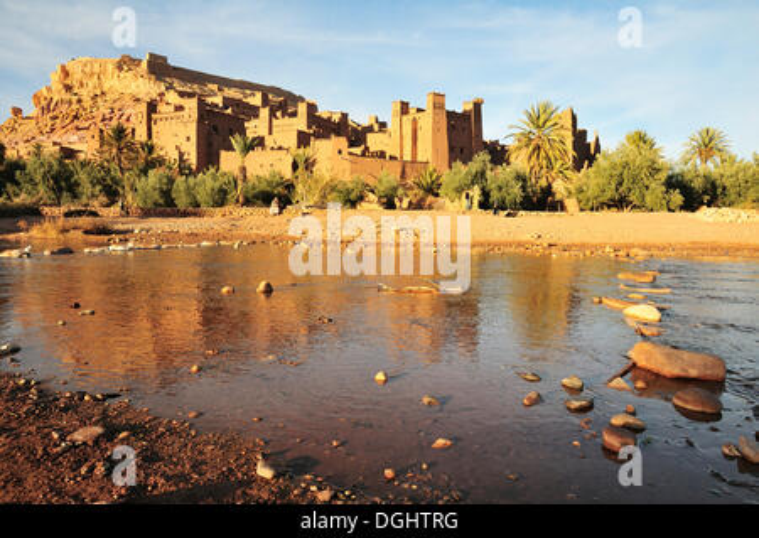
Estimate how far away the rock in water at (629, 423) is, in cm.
402.1
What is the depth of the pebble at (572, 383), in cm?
496.5
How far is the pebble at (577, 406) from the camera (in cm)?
438.7
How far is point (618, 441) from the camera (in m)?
3.679
